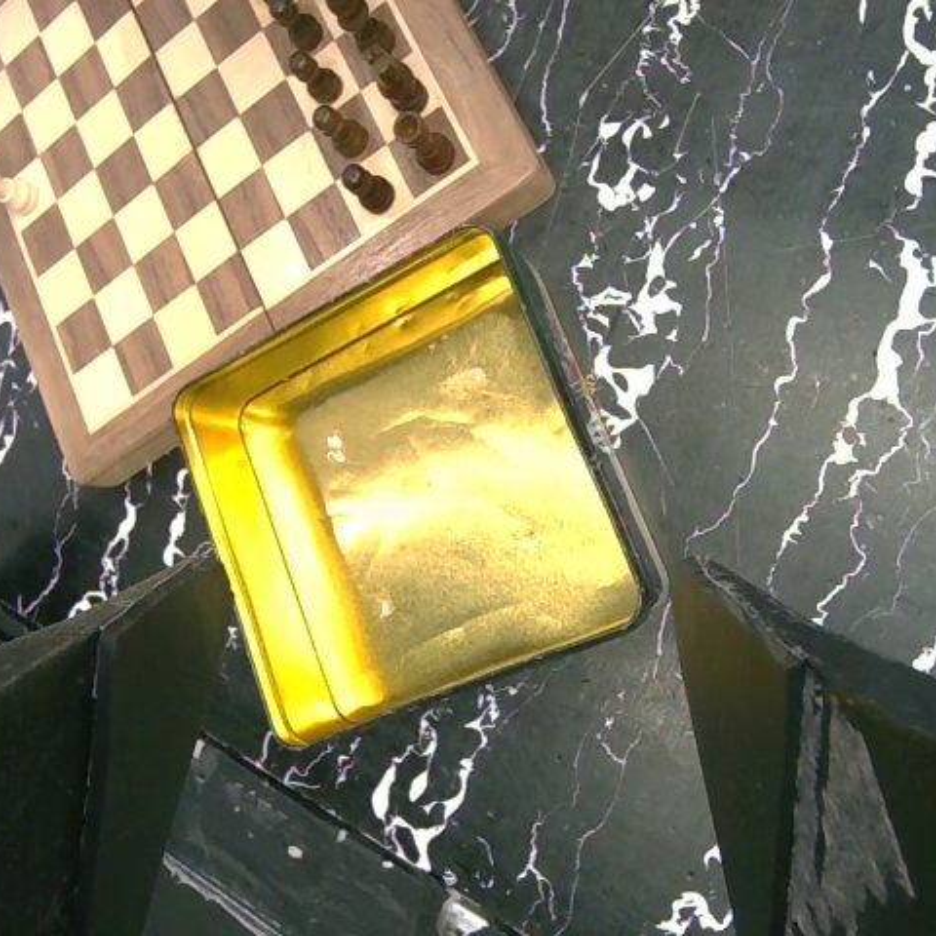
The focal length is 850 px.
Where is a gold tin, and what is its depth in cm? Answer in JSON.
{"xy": [428, 521], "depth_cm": 39.2}
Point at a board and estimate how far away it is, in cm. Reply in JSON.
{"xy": [123, 102], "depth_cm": 43.6}
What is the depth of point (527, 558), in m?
0.37
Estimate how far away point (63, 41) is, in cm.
45.4
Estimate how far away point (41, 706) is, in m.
0.09
